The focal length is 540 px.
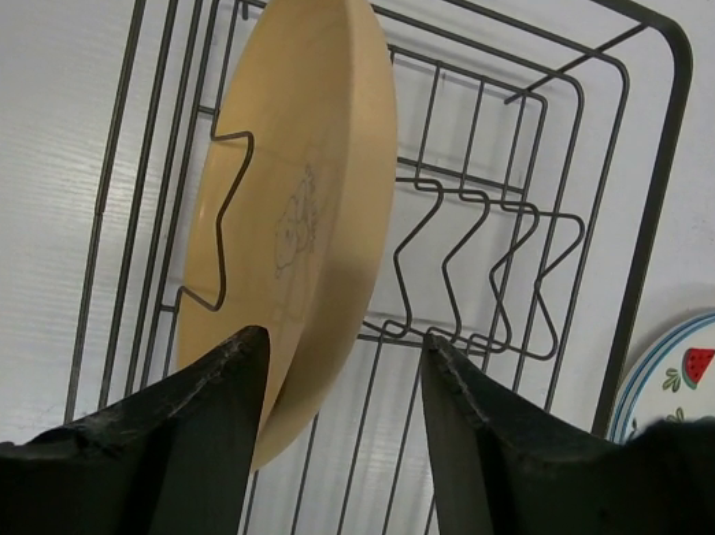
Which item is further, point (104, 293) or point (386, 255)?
point (386, 255)

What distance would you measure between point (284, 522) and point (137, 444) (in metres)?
0.310

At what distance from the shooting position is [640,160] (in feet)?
1.295

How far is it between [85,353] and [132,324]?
30 millimetres

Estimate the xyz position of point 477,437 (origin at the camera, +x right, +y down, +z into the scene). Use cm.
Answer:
(1.7, 2.4, 7.6)

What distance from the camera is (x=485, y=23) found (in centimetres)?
34.9

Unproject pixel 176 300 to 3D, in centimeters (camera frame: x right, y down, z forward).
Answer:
(-10.5, 1.9, 31.0)

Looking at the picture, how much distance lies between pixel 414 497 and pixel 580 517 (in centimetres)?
35.2

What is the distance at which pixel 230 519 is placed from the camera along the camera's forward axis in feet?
0.363

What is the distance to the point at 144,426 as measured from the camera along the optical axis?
0.079m

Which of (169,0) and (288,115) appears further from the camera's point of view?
(169,0)

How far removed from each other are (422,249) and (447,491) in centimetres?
25.9

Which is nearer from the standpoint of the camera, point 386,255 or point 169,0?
point 169,0

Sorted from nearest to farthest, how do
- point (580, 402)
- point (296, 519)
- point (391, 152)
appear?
point (391, 152) → point (296, 519) → point (580, 402)

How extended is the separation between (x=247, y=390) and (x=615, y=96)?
14.35 inches

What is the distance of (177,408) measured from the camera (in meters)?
0.088

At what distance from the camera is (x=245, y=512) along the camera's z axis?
1.102 ft

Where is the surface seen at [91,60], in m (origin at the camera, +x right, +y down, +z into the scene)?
(-0.142, -0.110, 0.289)

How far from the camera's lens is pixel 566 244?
1.262 ft

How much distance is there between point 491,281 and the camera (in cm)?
36.9

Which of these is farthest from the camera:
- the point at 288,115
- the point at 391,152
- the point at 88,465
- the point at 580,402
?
the point at 580,402

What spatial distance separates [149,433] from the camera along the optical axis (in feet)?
0.247

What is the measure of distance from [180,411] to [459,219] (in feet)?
0.960
